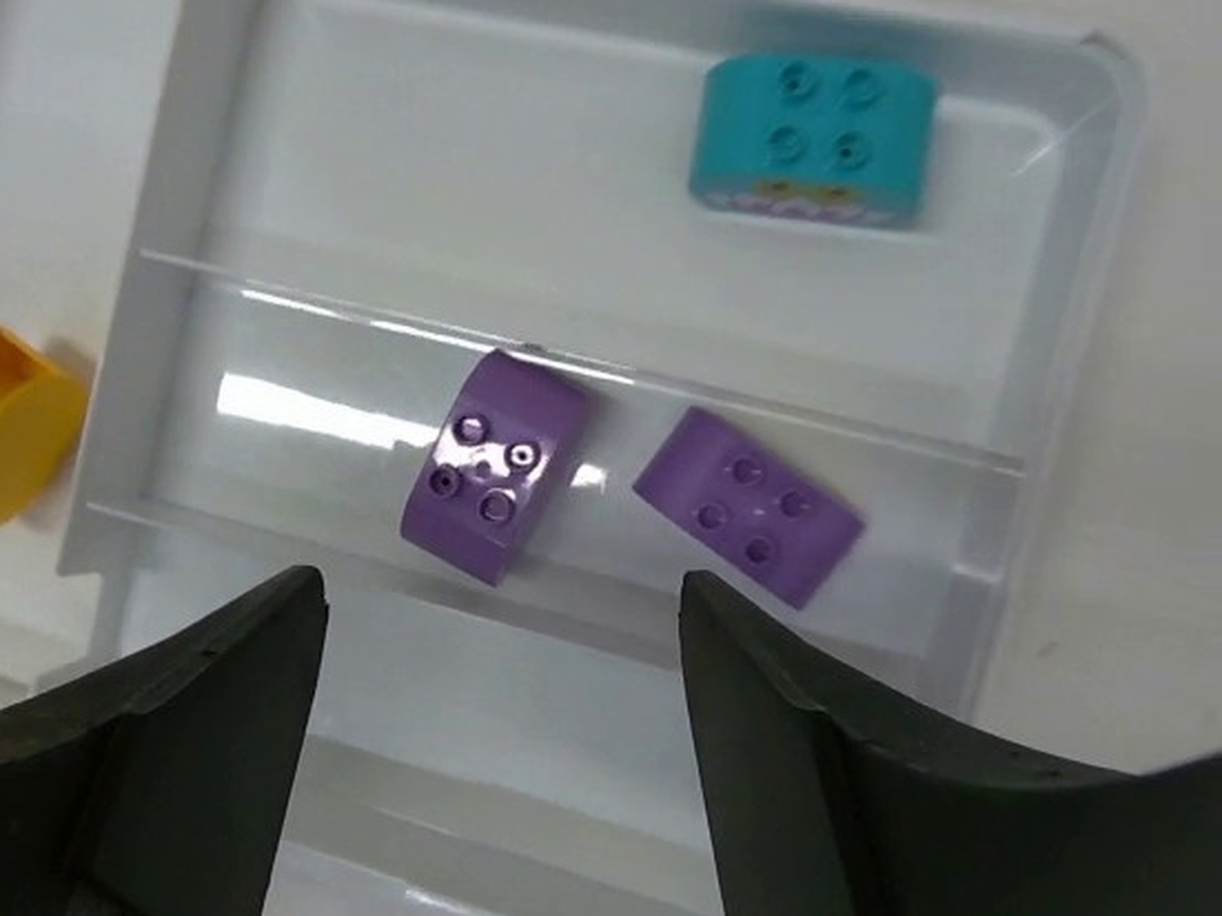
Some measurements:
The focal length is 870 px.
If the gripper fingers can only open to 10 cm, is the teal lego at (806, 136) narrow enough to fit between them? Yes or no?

Yes.

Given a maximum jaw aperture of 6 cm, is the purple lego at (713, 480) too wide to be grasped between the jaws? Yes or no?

No.

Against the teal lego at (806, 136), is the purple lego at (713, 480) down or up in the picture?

Down.

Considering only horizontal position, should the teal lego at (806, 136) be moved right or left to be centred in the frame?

Left.

